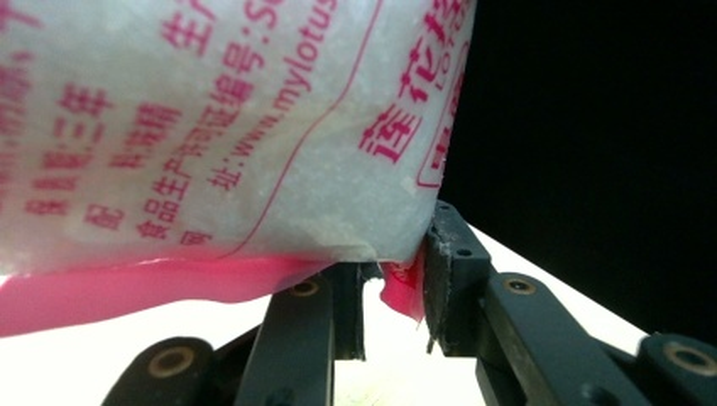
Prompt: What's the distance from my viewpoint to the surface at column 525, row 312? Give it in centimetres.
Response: Around 6.4 cm.

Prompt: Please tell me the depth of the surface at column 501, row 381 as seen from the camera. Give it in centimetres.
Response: I'd say 6.8 cm.

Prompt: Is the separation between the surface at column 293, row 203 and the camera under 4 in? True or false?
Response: True.

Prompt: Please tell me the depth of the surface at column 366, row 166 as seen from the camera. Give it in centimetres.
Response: Its depth is about 6.4 cm.

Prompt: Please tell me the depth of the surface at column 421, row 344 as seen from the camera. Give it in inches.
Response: 7.6 in, roughly.

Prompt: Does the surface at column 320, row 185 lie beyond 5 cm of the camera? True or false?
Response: True.

